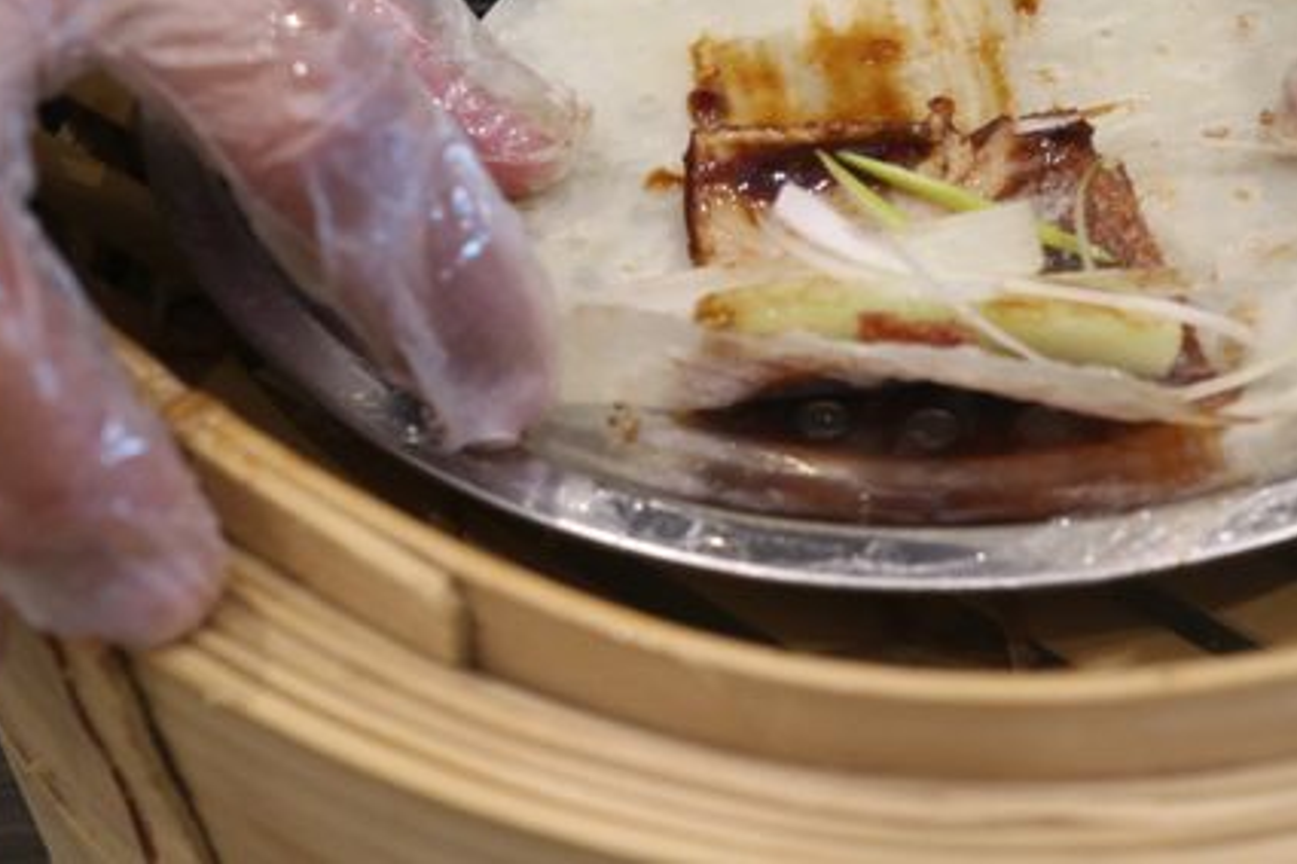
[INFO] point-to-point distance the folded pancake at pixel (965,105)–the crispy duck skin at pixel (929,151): 0.8 inches
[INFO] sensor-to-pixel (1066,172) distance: 19.9 inches
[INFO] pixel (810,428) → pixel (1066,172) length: 2.4 inches
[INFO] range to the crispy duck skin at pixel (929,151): 20.1 inches
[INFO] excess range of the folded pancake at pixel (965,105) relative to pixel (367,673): 4.0 inches
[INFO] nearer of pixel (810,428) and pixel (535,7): pixel (810,428)
